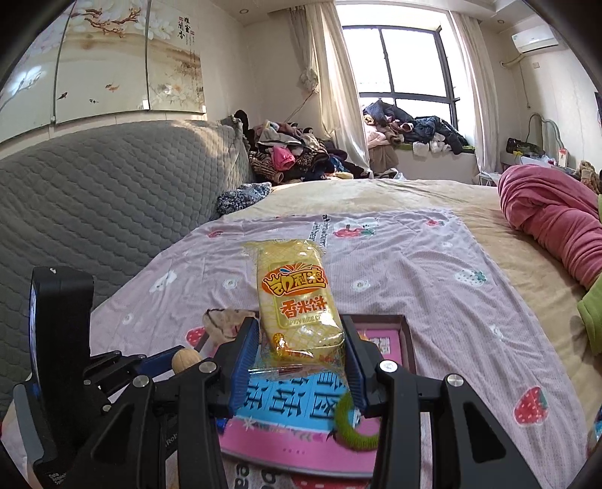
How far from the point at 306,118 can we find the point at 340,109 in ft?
1.25

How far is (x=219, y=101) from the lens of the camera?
1.50 metres

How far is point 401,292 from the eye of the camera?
38.2 centimetres

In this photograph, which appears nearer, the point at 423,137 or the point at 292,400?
the point at 292,400

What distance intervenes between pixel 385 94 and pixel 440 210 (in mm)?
2718

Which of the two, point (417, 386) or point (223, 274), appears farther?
point (223, 274)

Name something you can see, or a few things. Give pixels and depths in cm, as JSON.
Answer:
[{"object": "rice cake", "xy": [297, 301], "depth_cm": 11.3}]

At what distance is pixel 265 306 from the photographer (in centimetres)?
11.3

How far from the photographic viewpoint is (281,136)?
1680 mm

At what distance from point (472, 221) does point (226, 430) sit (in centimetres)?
86.9

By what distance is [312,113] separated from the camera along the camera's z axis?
2071 mm

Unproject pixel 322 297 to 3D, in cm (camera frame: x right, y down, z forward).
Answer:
(1.2, 1.7, 11.5)

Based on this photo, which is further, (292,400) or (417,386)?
(292,400)

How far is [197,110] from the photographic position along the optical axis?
127.2 centimetres

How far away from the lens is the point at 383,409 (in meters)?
0.06

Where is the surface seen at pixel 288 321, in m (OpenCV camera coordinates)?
(-0.005, 0.027, 0.106)

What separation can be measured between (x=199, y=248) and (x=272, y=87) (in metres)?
2.37

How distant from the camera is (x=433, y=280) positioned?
15.38 inches
